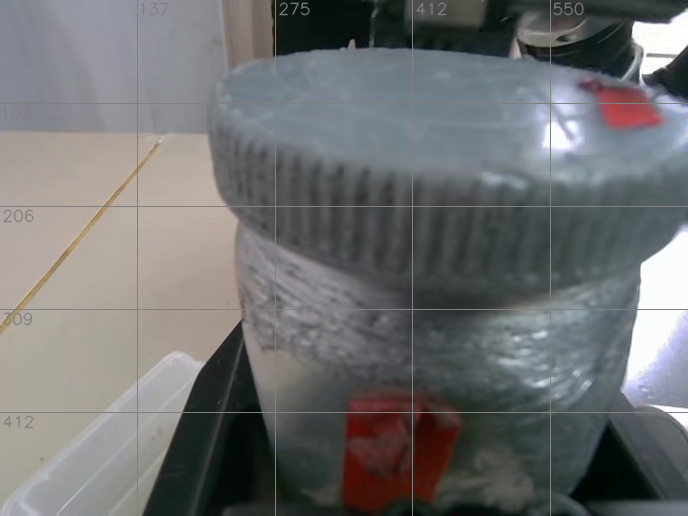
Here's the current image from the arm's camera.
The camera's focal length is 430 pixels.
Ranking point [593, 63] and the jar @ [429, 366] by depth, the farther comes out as point [593, 63].
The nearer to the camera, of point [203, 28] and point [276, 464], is point [276, 464].
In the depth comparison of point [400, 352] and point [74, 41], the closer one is point [400, 352].
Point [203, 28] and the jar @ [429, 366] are eight hundred sixty-two millimetres apart.
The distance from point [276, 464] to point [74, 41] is nine hundred fifty-nine millimetres.
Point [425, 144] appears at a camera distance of fifty millimetres.
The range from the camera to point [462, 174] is forty-five millimetres.
